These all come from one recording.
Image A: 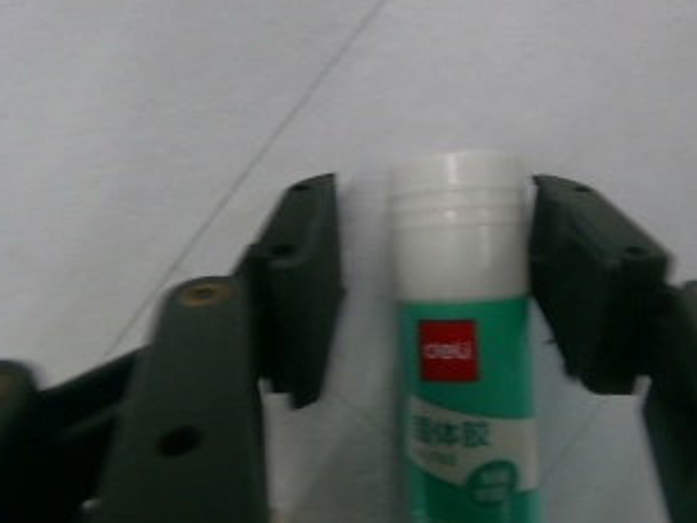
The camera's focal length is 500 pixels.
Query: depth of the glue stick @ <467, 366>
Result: 0.082m
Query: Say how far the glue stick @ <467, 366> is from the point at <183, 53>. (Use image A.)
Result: 0.091m
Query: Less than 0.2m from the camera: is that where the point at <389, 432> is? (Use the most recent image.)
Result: Yes
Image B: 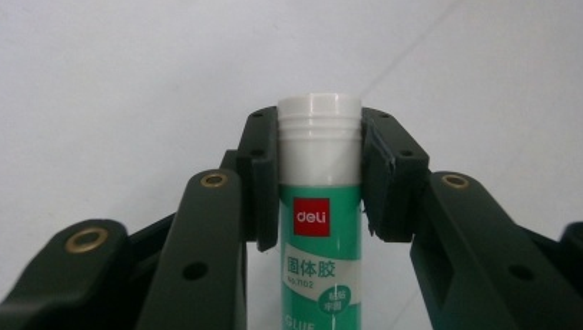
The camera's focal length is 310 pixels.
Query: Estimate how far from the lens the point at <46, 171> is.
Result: 0.173m
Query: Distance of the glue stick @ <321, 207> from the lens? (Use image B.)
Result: 0.088m
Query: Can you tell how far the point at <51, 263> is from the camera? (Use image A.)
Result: 0.116m
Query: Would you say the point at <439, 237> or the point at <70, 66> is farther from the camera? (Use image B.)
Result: The point at <70, 66>
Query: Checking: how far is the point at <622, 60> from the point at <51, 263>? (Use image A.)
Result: 0.134m
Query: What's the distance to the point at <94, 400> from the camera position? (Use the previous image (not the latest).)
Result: 0.071m
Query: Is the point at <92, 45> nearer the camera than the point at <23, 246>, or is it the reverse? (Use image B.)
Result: The point at <23, 246>
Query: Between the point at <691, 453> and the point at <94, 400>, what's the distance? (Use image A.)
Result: 0.079m
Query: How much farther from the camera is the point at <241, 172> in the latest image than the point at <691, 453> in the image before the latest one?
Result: 0.023m
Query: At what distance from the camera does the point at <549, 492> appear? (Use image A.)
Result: 0.105m
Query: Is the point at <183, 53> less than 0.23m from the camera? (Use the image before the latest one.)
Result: Yes
